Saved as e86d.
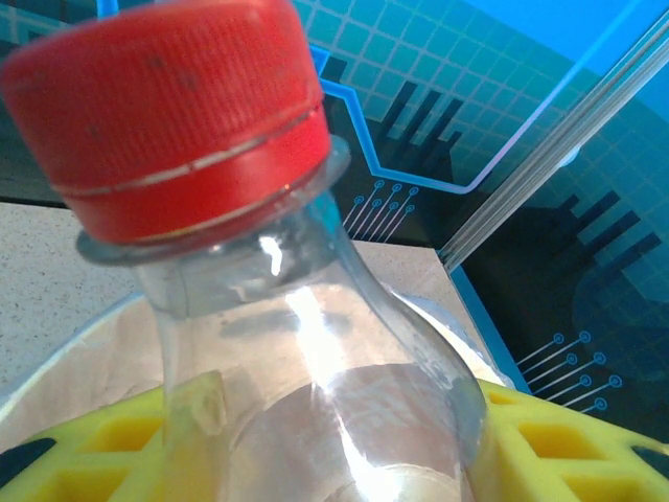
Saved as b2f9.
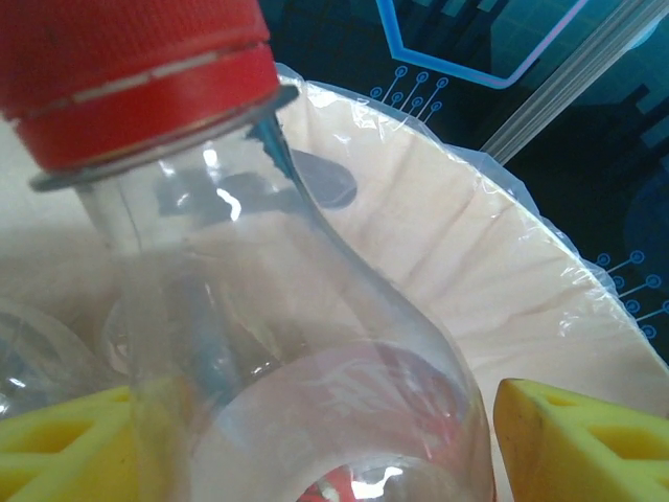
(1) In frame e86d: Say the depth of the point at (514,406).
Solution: 8.0 cm
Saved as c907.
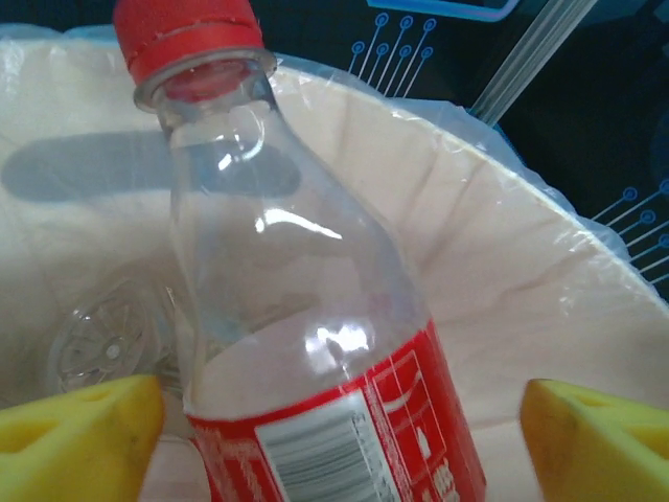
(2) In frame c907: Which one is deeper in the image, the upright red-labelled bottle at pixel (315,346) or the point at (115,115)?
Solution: the point at (115,115)
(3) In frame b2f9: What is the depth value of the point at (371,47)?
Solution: 50.3 cm
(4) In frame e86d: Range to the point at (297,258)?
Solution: 7.5 cm
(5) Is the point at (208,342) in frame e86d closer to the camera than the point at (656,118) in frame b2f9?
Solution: yes
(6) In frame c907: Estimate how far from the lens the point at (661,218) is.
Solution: 50.2 cm
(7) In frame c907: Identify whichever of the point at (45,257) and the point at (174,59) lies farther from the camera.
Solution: the point at (45,257)
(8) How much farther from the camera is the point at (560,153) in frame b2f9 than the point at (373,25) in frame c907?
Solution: 13.9 cm
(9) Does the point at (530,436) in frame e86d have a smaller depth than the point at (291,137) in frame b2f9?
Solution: yes
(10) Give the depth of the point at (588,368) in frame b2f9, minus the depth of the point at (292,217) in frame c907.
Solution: 6.5 cm
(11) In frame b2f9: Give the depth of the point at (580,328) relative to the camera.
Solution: 15.5 cm
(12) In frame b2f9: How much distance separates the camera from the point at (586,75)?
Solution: 58.7 cm
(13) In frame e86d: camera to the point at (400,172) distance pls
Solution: 66.0 cm
